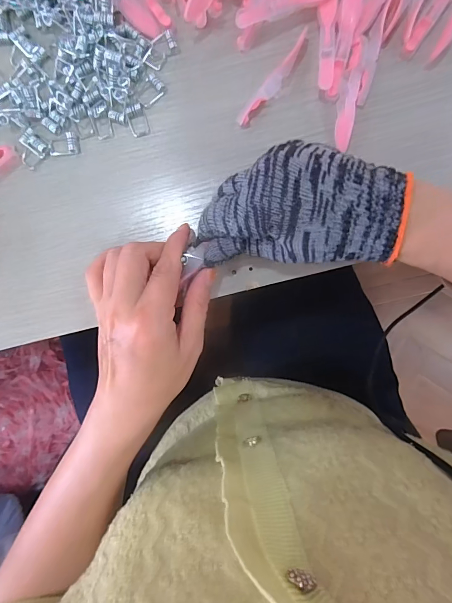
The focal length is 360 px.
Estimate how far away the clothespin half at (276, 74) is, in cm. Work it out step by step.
Edge pixels: (307, 33), (238, 125)
Physical size ≈ 8.4 cm
Size in the image = √((307 − 238)² + (125 − 33)²) = 115 px
Depth = focal length × physical size / size in the image = 360 × 8.4 / 115 = 26.3 cm
